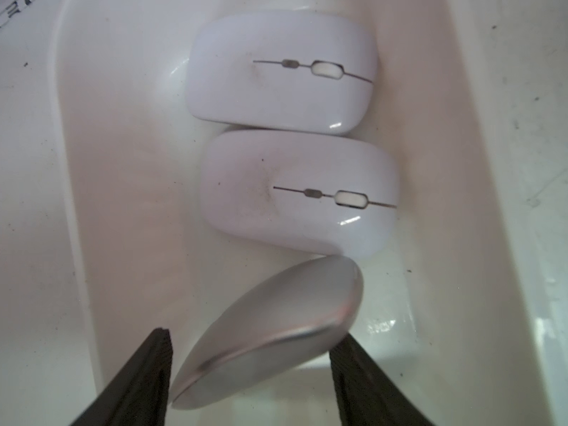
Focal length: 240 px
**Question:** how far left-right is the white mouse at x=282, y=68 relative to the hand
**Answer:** right by 0.012 m

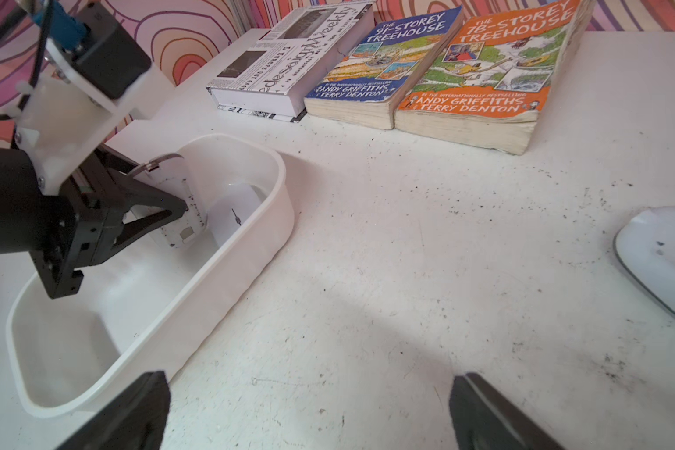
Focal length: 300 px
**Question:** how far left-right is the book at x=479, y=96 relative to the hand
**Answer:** right by 0.161 m

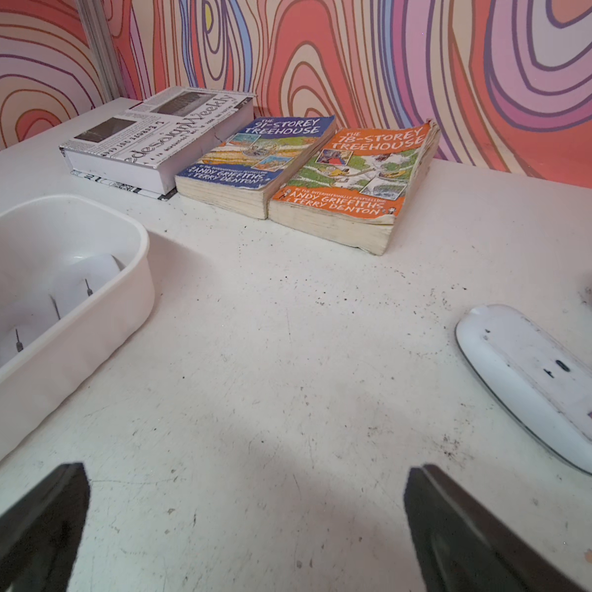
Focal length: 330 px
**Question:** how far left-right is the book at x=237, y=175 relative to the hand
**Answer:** left by 0.021 m

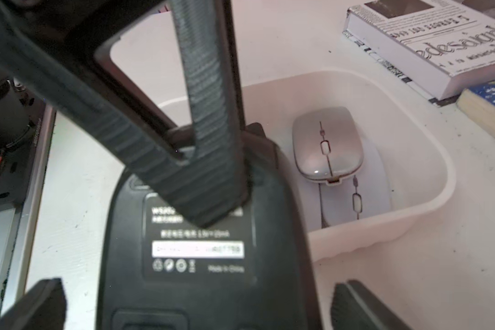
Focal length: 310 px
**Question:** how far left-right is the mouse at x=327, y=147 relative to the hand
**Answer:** right by 0.106 m

